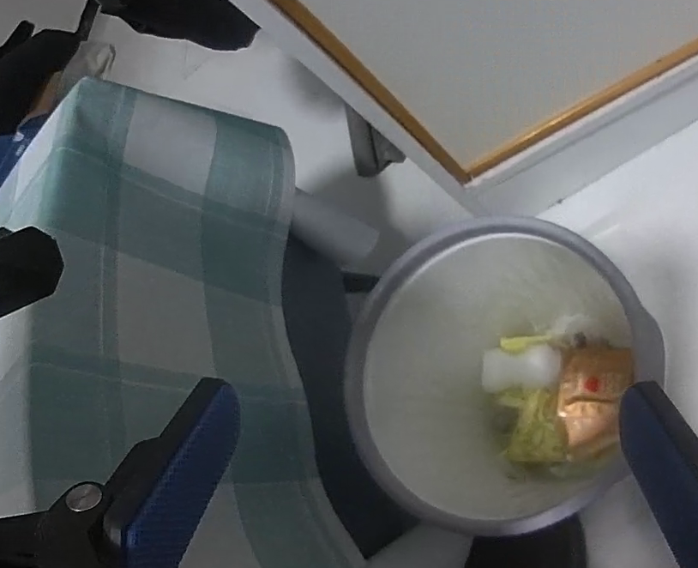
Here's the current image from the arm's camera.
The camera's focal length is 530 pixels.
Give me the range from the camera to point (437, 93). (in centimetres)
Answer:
35.0 cm.
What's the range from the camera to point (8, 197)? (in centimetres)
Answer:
37.4 cm.
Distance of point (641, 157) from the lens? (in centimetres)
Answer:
45.8 cm.
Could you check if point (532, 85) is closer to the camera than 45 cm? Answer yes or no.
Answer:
Yes.
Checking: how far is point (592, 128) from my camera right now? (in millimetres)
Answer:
395 mm.
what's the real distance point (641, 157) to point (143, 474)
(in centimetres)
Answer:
52.0 cm.
